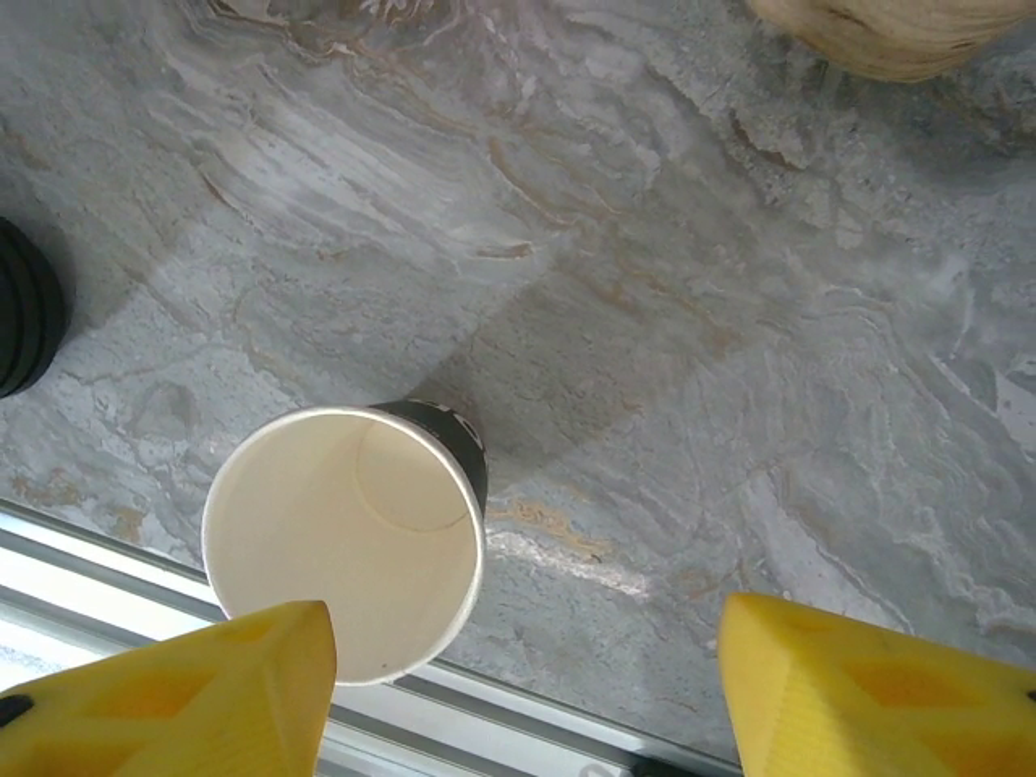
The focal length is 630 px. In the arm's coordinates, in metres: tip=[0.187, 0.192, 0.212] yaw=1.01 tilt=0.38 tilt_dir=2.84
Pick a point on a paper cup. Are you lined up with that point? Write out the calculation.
Paper cup: at (350, 509)
Where the gripper would land: (566, 432)
Gap right in the image ~ -0.096 m
Gap up in the image ~ -0.031 m
Image right, in the arm's axes = (cos(yaw), sin(yaw)) = (cos(1.01), sin(1.01)) = (0.532, 0.847)
Image up, in the arm's axes = (-sin(yaw), cos(yaw)) = (-0.847, 0.532)
Move = gap right * image right + gap up * image up = -0.096 * (0.532, 0.847) + (-0.031) * (-0.847, 0.532) = (-0.025, -0.098) m
Goal = tip + move = (0.187, 0.192) + (-0.025, -0.098) = (0.162, 0.094) m
Length of the move = sqrt((-0.025)**2 + (-0.098)**2) = 0.101 m
Lined up (within 0.02 m)? 0.101 >= 0.02, so no
